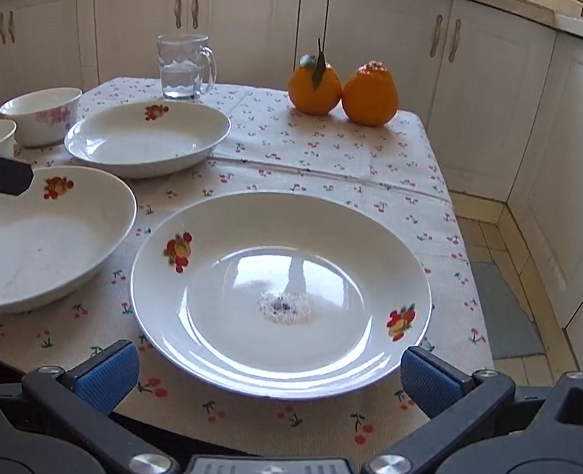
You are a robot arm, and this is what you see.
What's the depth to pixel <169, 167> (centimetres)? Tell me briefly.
Pixel <169, 167> appears at a camera distance of 36.2 centimetres.
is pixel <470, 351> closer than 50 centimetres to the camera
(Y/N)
Y
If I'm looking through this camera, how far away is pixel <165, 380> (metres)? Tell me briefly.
From the lens, pixel <165, 380> is about 0.202 metres away.
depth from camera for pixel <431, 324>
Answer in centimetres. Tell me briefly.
The distance between the lens and pixel <431, 324> is 25.9 centimetres.
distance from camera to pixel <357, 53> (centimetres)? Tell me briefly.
Pixel <357, 53> sits 119.1 centimetres from the camera.
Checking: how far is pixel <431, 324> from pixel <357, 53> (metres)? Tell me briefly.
Going straight from pixel <431, 324> to pixel <357, 53> covers 1.136 metres.
